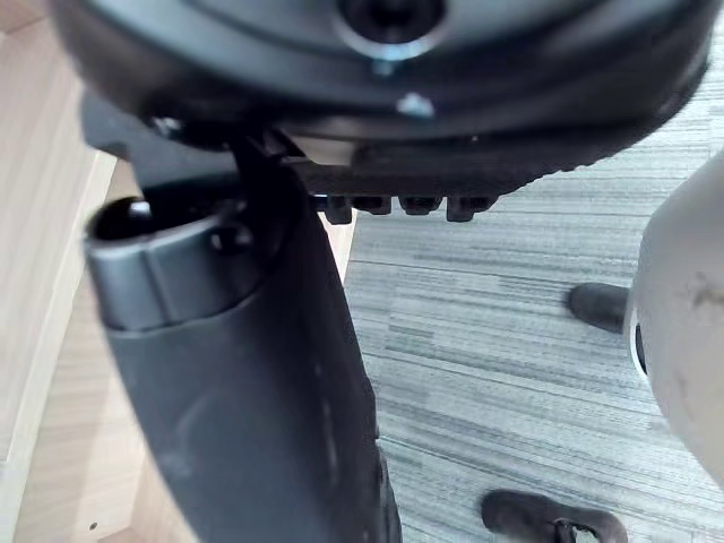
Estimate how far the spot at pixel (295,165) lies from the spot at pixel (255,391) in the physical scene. Approximately 4.0 cm.
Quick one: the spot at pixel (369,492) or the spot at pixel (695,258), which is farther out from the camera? The spot at pixel (695,258) is further away.
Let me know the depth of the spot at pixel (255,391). Somewhere near 4.5 cm.
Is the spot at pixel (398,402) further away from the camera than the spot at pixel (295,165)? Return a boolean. true
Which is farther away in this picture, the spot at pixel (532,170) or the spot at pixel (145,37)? The spot at pixel (532,170) is deeper.
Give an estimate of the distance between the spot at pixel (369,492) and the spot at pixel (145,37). I'd say 8.3 cm.
